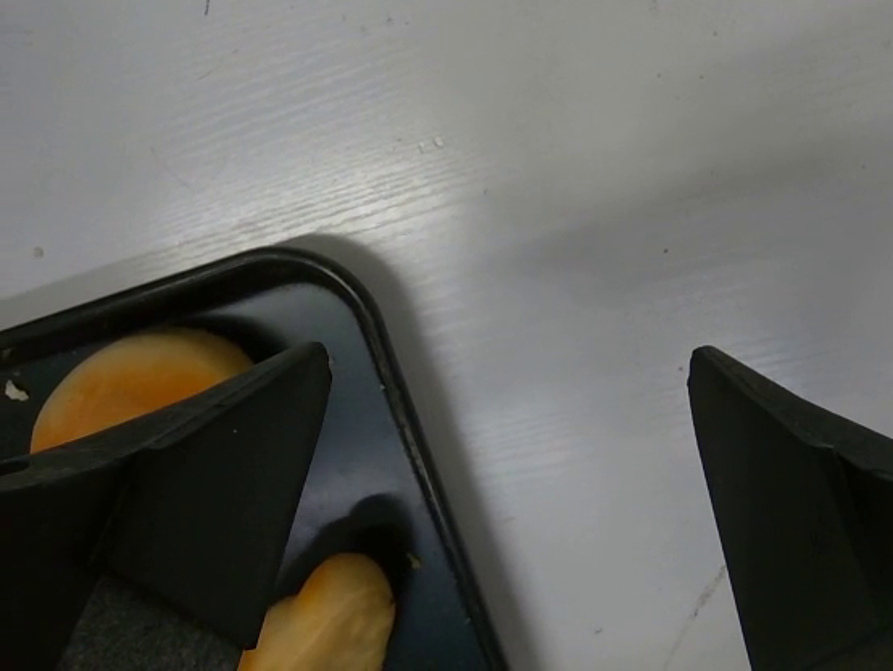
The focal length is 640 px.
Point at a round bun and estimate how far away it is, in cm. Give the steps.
Position in the image: (141, 373)
Edge pixels: (40, 410), (228, 342)
Apparent size = sqrt((228 - 40)^2 + (410 - 342)^2) = 200 px
Real size: about 7.0 cm
Distance from the camera = focal length * real size / apparent size = 640 * 7.0 / 200 = 22.4 cm
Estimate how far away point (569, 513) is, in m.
0.256
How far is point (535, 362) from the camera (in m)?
0.245
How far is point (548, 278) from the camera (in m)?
0.238
